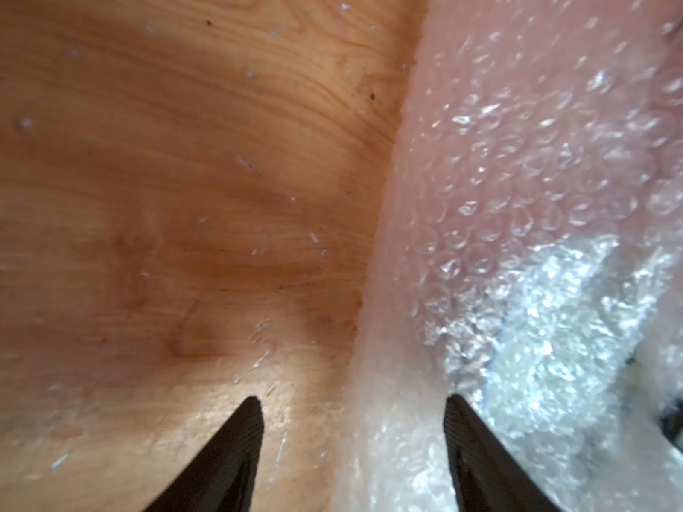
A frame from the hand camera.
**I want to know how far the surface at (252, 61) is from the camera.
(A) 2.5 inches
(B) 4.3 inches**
B

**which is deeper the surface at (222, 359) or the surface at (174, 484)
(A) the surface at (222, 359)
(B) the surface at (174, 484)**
A

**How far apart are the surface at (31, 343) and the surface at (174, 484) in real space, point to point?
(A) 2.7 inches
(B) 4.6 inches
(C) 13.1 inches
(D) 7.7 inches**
A

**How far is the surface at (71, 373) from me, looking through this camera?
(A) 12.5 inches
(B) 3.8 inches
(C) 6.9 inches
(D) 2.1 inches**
B

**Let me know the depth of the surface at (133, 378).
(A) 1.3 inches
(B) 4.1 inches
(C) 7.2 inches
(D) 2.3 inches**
B

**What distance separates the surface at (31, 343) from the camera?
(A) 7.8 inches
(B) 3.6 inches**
B

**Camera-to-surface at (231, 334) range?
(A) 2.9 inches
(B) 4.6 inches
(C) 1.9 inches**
B

